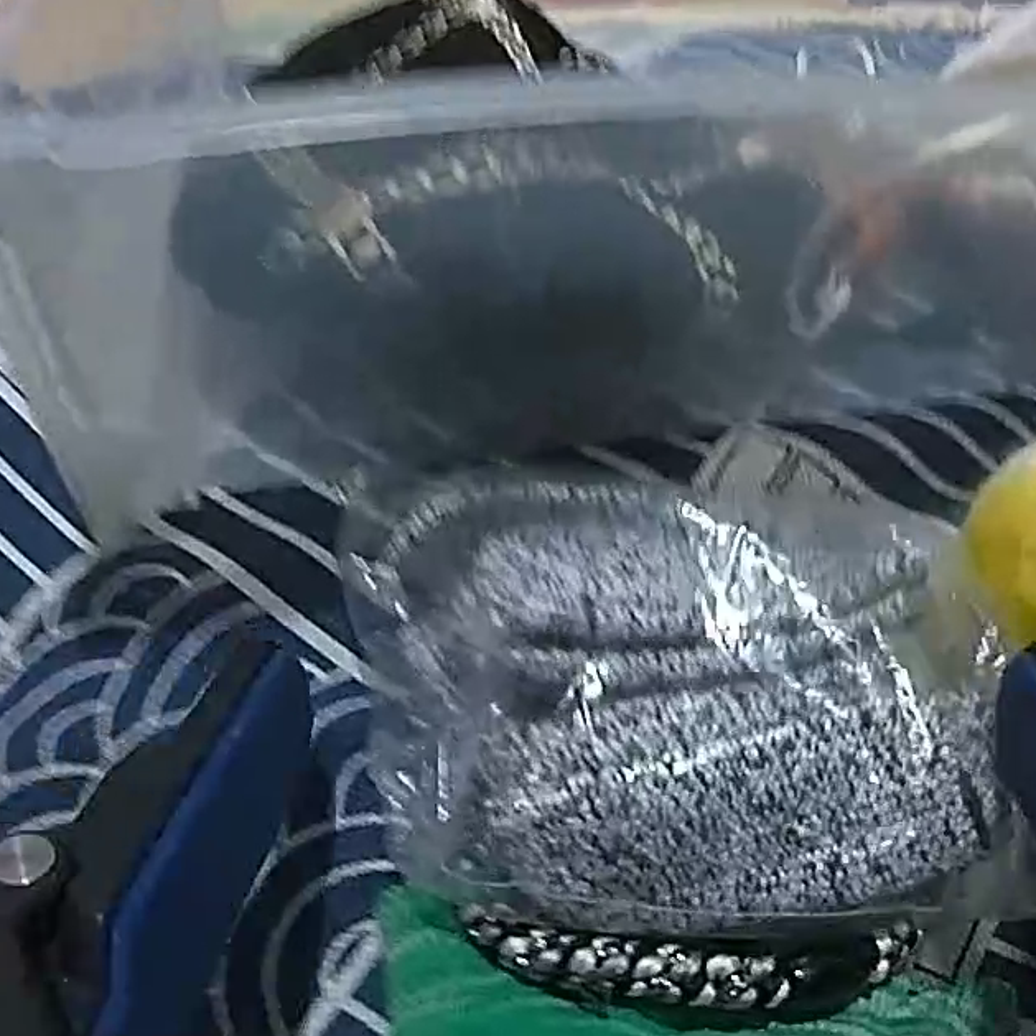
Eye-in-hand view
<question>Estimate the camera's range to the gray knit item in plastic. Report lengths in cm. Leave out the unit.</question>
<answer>11.5</answer>
